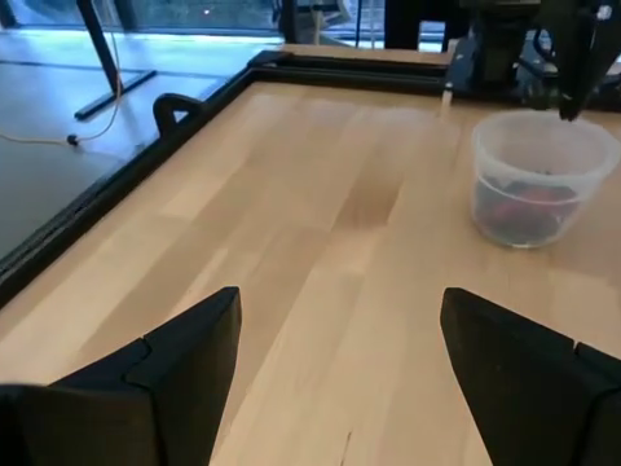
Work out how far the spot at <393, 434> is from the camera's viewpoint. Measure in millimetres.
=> Roughly 261 mm from the viewpoint.
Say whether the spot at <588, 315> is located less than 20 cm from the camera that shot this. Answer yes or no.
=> no
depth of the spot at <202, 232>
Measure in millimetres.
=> Its depth is about 417 mm.
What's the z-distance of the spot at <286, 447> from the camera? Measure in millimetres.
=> I'd estimate 258 mm.
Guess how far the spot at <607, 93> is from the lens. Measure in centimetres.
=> Depth: 54.4 cm.
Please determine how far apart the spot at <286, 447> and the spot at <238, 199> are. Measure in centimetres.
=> Around 26.6 cm, point to point.
